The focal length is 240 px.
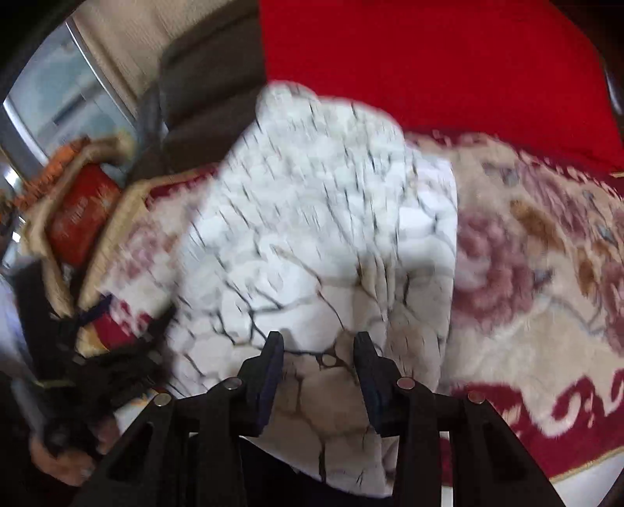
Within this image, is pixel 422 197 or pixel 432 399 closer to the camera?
pixel 432 399

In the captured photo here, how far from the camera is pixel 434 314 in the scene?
140 millimetres

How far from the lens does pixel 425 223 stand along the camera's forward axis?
0.16 m

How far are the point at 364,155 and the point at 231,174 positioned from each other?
0.396 ft

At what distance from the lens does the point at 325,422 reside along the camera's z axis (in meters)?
0.11

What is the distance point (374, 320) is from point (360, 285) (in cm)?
2.4

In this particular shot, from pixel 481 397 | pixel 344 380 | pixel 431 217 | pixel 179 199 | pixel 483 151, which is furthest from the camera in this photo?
pixel 179 199

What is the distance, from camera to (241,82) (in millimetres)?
480

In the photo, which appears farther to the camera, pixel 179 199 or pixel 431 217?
pixel 179 199

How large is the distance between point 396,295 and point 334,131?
15.5 cm

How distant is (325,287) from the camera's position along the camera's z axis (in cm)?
14.2

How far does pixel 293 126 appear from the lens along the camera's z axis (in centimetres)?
20.6

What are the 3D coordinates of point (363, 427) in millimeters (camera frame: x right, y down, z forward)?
(26, 80, 101)

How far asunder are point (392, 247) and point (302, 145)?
0.12 meters

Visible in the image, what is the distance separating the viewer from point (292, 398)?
115 mm

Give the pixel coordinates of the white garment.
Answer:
[312,218]

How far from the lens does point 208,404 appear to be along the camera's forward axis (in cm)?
6.3

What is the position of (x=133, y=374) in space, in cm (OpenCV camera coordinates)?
(-13.5, 7.9, 13.1)
